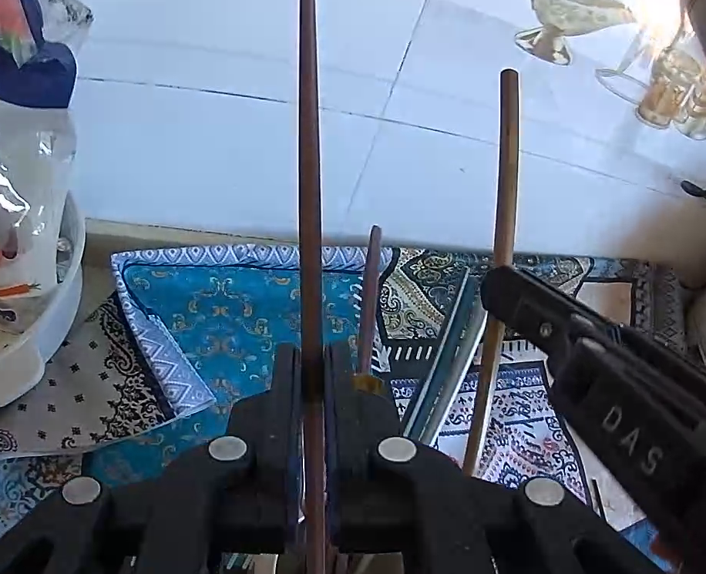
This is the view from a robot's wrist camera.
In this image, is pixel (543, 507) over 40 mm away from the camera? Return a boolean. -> true
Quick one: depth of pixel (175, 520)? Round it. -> 6 cm
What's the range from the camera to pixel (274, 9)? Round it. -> 24 cm
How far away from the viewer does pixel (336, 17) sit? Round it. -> 25 cm
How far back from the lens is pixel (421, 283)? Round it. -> 44 cm
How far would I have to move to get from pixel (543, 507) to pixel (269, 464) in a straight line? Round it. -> 5 cm
